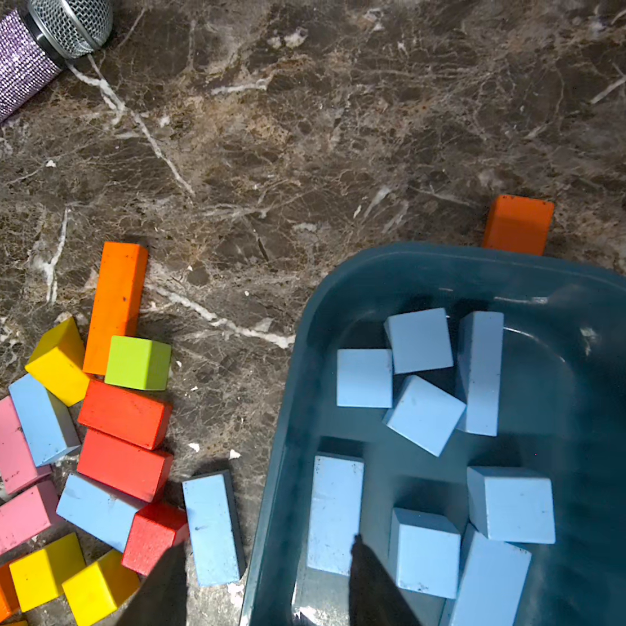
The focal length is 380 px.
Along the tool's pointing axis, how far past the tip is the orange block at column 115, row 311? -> Around 18.5 cm forward.
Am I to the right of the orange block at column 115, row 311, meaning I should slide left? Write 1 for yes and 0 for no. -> 1
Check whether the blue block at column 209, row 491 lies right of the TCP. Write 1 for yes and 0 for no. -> 0
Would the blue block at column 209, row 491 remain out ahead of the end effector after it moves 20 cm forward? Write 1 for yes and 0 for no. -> 0
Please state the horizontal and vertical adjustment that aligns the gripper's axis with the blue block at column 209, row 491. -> Shift 3.5 cm left and 9.5 cm down.
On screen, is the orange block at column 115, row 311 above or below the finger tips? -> The orange block at column 115, row 311 appears above the finger tips in the image.
